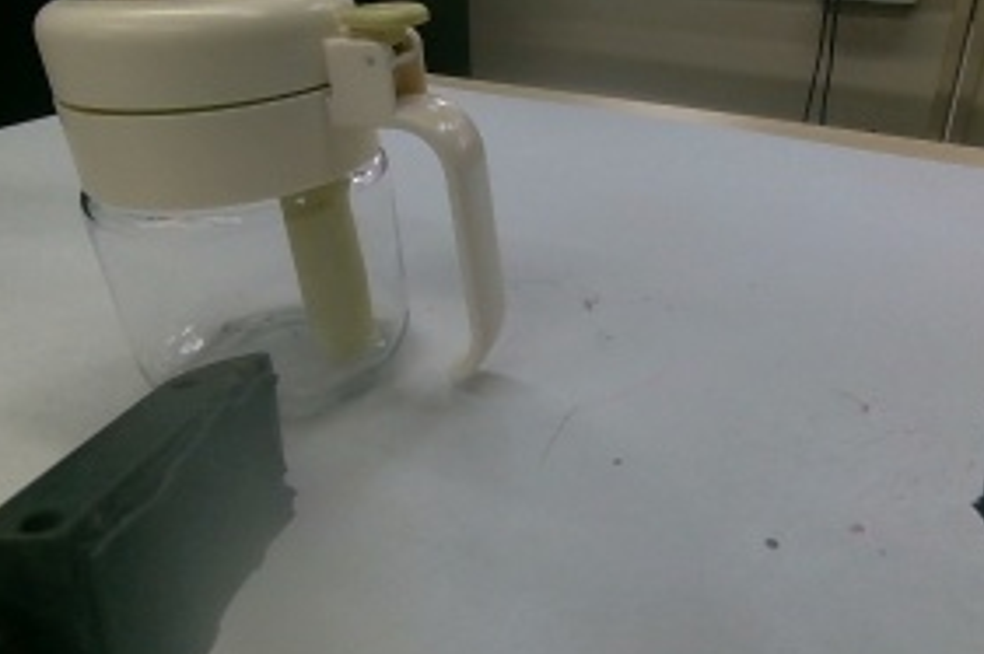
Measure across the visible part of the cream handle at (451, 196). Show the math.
Actual span ≈ 7.8 cm
Opposite edges: (426, 95), (490, 349)
Span in pixels = sqrt((490 - 426)^2 + (349 - 95)^2) = 262 px
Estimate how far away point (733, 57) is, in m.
1.53
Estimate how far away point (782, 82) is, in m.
1.51
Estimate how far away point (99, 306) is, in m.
0.29
